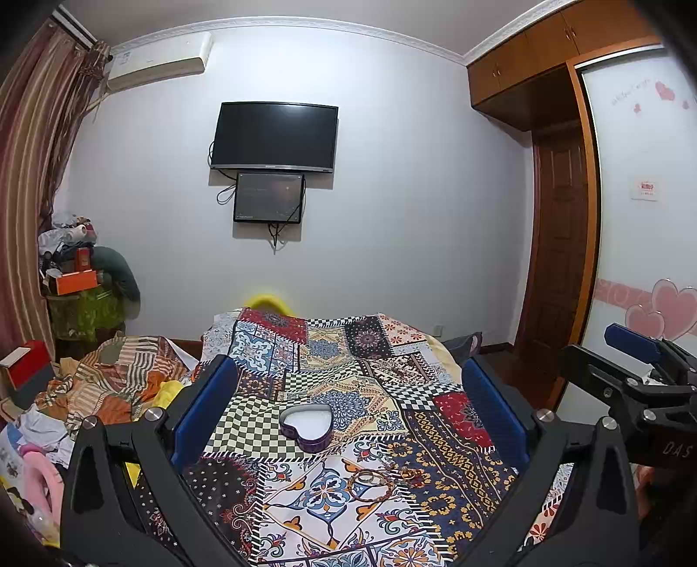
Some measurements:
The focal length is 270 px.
What depth does the camera see the spot at pixel (433, 86) at? 154 cm.
When you look at this picture and think about how far things are from the camera, which would you say is nearer, the spot at pixel (425, 216) or the spot at pixel (285, 182)? The spot at pixel (285, 182).
What is the true 3D distance from the spot at pixel (285, 182) to the spot at pixel (281, 305)? 73 cm.
Check whether the distance from the camera to the spot at pixel (364, 280) is below 70 cm. No.
Depth of the spot at pixel (281, 305) from the viewer? 160 cm.
How far does the camera sit from the spot at pixel (371, 300)? 175 cm.
Checking: how far is the spot at pixel (360, 73) from my camera right now? 142 cm.
